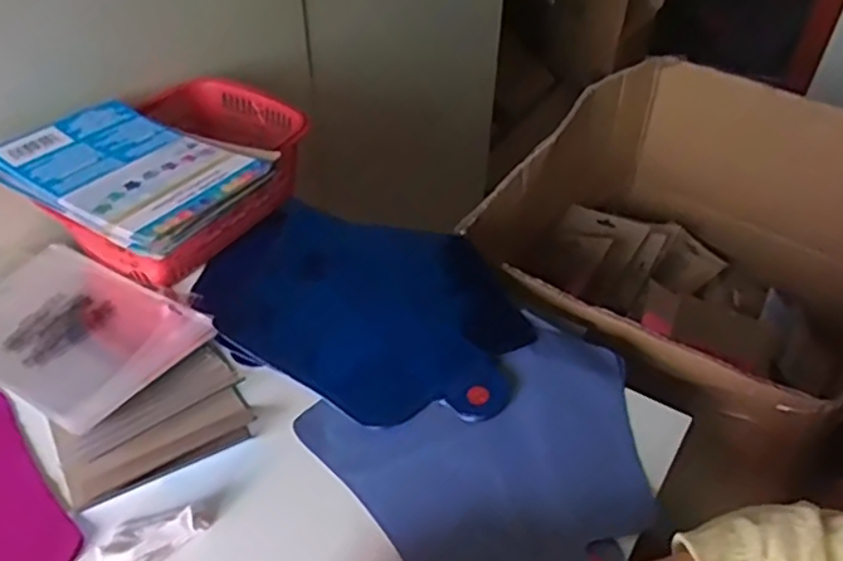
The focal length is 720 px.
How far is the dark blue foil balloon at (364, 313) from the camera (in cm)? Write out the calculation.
Edges: (221, 251), (510, 401)
Actual size ≈ 26.7 cm
Apparent size = √((510 - 221)² + (401 - 251)²) = 326 px
Depth = focal length · actual size / apparent size = 720 · 26.7 / 326 = 59.0 cm
